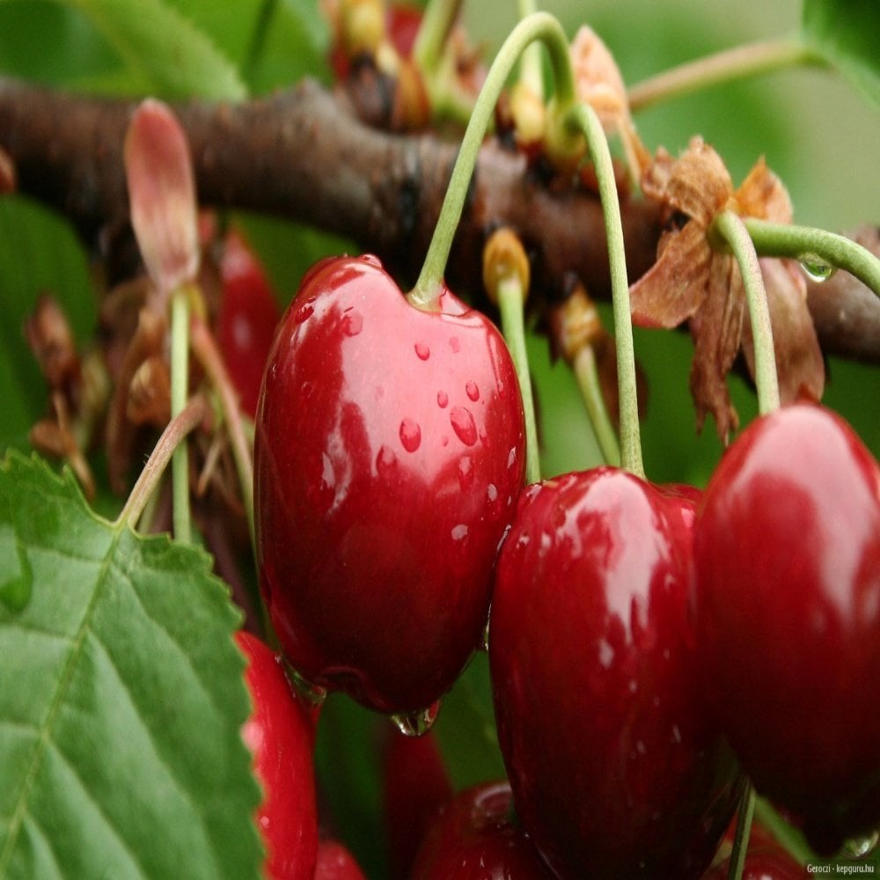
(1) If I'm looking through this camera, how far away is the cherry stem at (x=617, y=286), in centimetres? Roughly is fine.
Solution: approximately 10 cm
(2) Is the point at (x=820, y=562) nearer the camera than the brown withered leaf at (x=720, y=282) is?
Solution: yes
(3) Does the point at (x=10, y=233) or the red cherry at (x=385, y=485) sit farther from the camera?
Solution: the point at (x=10, y=233)
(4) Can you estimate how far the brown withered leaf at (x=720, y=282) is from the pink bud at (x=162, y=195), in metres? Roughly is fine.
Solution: approximately 0.04 m
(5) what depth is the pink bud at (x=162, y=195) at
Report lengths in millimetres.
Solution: approximately 125 mm
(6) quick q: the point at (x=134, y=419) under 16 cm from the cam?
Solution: yes
